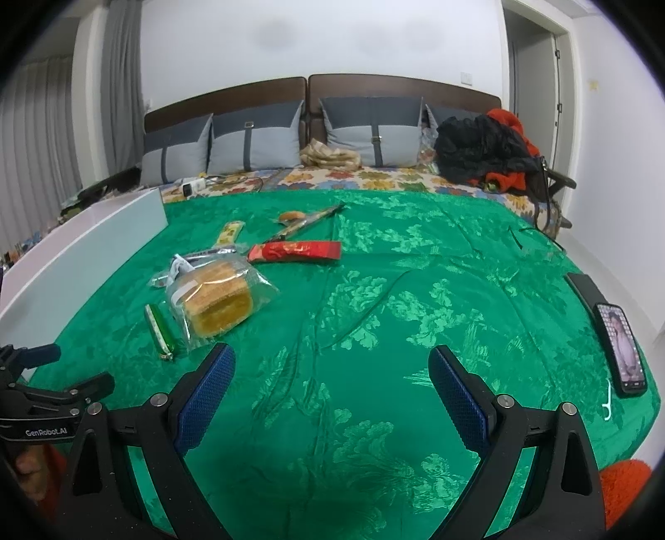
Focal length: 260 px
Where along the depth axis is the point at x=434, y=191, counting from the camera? From the lens, the point at x=434, y=191 is about 925 millimeters away.
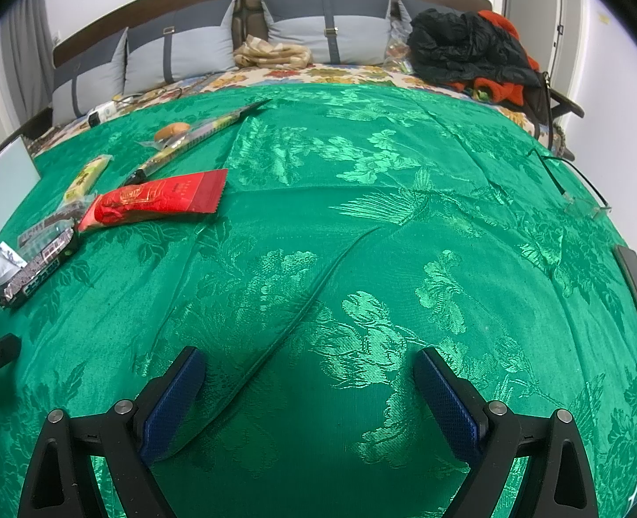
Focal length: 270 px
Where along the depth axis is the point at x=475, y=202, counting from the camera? From the lens, the point at x=475, y=202 is about 191 millimeters away.
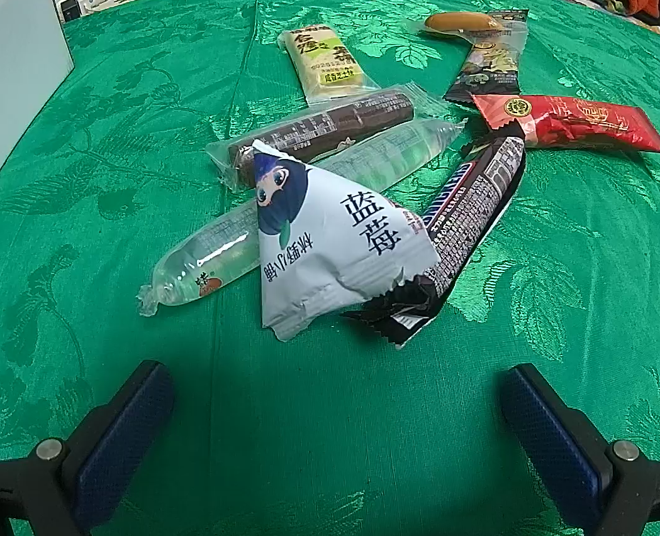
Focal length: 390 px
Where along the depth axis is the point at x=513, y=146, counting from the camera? From the lens, the point at x=513, y=146 is about 147 millimeters away.
